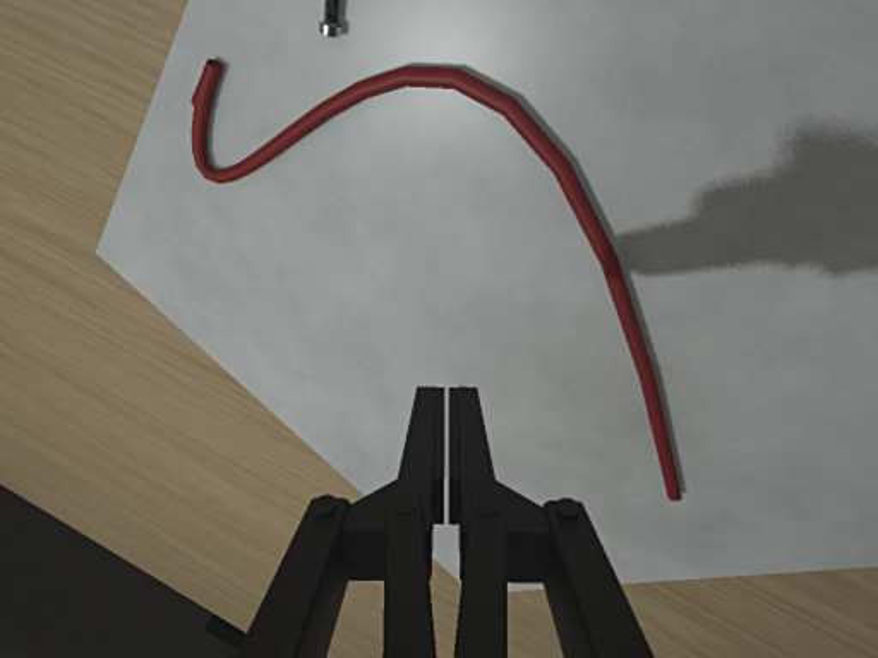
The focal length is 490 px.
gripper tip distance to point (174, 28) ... 19.5cm
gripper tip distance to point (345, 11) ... 14.3cm
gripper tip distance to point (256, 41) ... 16.2cm
